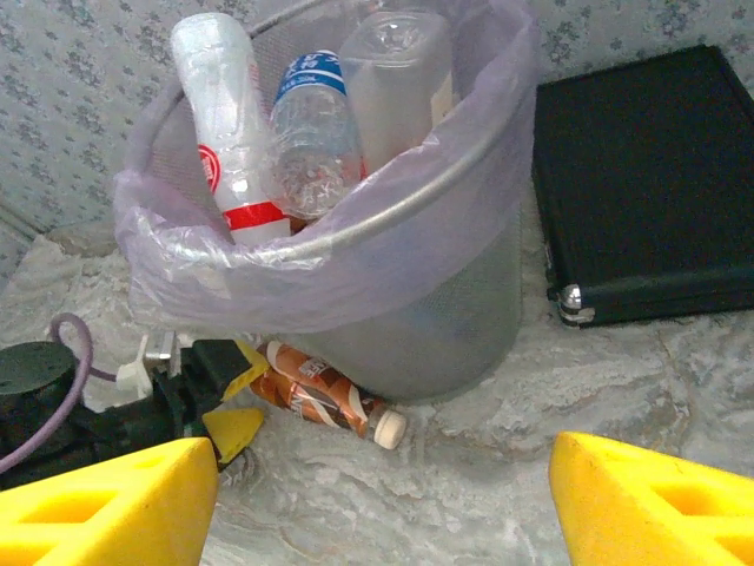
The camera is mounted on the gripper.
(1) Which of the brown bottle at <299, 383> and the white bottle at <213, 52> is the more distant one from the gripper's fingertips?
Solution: The brown bottle
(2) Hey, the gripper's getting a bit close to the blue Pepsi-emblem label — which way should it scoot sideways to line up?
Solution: Left
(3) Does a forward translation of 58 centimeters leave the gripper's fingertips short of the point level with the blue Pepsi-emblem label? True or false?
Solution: False
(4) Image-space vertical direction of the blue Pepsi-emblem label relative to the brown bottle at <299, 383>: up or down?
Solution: Up
